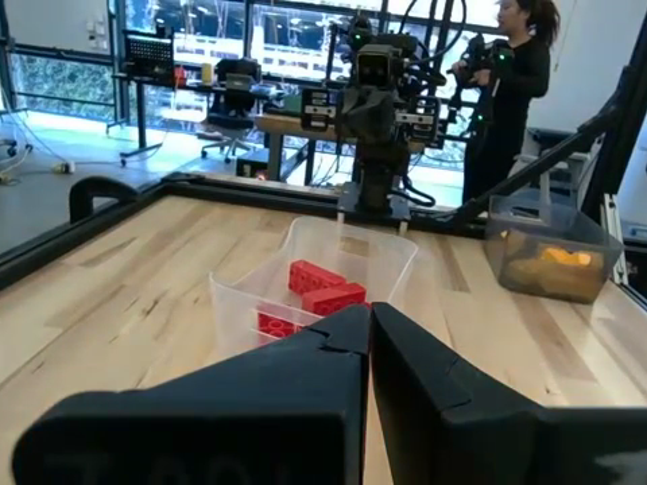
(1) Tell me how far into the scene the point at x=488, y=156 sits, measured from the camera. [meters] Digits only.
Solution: 2.14
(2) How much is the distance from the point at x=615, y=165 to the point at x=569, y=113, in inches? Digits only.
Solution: 163
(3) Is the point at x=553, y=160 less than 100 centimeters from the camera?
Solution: yes
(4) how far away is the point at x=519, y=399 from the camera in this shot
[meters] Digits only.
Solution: 0.06
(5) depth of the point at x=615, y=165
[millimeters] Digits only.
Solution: 685
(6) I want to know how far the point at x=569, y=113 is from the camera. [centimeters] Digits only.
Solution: 417
